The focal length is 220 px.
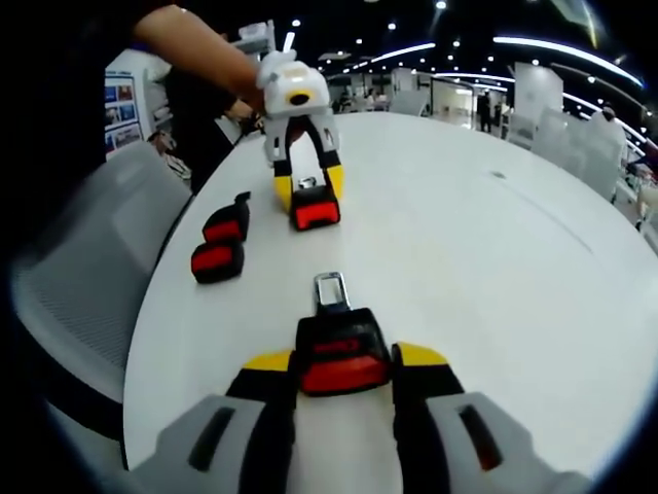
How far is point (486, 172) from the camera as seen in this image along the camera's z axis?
1.162 ft

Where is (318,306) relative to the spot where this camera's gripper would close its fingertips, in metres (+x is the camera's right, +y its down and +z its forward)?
(-0.017, -0.024, 0.026)

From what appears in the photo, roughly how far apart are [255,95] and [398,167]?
0.28 m

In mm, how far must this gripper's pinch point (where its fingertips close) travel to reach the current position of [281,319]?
54

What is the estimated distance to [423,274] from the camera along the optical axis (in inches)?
6.77

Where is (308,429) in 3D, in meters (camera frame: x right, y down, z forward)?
(-0.016, 0.099, 0.091)

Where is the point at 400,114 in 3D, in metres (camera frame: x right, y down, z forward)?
(0.444, -0.961, 1.252)

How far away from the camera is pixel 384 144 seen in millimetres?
525

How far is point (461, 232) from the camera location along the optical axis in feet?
0.69

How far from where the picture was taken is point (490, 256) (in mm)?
176

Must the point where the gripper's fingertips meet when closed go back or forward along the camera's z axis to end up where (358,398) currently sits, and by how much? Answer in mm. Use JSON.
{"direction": "back", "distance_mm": 21}

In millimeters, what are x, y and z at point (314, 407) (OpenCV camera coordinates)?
(-13, 89, 102)

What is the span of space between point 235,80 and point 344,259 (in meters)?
0.29

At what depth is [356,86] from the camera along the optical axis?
16.289 feet

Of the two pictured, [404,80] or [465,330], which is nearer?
[465,330]

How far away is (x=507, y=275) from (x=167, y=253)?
0.41 meters

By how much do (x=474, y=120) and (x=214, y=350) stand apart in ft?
20.61

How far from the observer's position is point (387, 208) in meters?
0.26

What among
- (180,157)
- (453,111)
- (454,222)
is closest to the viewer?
(454,222)

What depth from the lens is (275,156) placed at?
9.50 inches

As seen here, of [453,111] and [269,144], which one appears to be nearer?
[269,144]

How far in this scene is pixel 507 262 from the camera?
0.545 ft

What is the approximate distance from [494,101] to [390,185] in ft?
19.86

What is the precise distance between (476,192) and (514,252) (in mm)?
145

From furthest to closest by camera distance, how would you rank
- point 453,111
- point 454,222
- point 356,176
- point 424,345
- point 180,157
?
point 453,111 → point 180,157 → point 356,176 → point 454,222 → point 424,345

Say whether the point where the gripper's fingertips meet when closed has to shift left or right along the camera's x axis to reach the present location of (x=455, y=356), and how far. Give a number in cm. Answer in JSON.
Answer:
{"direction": "right", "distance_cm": 7.3}

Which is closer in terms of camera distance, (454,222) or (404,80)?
(454,222)
